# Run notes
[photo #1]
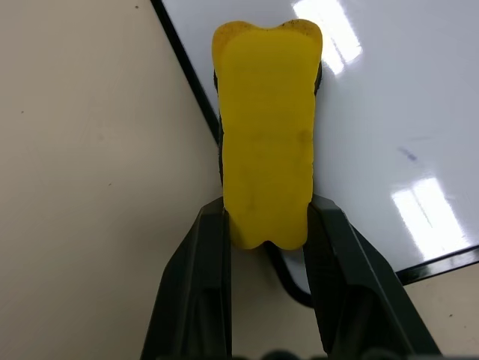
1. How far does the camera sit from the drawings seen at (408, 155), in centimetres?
10.0cm
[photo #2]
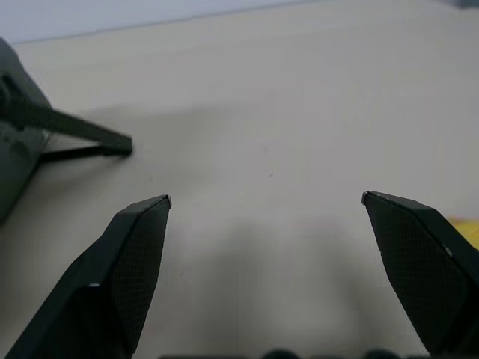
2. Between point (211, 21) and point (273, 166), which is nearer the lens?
point (273, 166)
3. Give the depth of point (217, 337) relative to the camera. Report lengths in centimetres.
11.4cm
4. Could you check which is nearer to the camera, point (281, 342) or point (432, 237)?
point (432, 237)
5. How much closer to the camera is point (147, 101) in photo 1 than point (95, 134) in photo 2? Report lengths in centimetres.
5.9cm
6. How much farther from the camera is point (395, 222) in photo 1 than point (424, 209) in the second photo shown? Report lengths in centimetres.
2.5cm
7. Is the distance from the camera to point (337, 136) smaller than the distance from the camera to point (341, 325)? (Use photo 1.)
no
